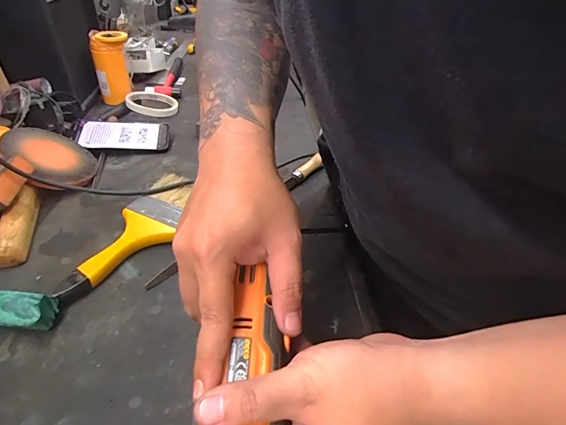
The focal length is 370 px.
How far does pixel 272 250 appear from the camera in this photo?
241 mm

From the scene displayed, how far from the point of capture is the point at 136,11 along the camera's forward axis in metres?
1.114

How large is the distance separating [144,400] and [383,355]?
20.0 centimetres

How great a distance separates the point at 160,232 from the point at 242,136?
0.216 metres

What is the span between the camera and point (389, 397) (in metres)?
0.187

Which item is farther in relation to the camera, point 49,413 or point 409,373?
point 49,413

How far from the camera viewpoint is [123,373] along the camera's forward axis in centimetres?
30.2

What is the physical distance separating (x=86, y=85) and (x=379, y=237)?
0.711m

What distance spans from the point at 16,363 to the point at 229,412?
0.238 meters

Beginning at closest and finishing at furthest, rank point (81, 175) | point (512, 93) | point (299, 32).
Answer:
point (512, 93)
point (299, 32)
point (81, 175)

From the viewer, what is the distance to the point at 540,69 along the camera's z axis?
136 mm

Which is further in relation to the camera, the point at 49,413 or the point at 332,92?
the point at 49,413

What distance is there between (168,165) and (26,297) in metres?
0.302

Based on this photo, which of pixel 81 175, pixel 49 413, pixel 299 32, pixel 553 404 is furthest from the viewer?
pixel 81 175

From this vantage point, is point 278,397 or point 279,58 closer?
point 278,397

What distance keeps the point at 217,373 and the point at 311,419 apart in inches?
2.24

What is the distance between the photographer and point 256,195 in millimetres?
240

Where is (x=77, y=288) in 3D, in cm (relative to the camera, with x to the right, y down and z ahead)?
(-21.0, 7.8, 36.2)

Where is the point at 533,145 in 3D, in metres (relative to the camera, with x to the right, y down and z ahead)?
(0.098, -0.026, 0.150)

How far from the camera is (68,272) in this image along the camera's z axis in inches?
15.93

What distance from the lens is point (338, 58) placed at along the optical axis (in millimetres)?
191

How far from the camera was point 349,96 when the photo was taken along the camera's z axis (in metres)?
0.199

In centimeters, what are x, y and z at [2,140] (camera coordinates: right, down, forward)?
(-38.4, -9.9, 47.9)
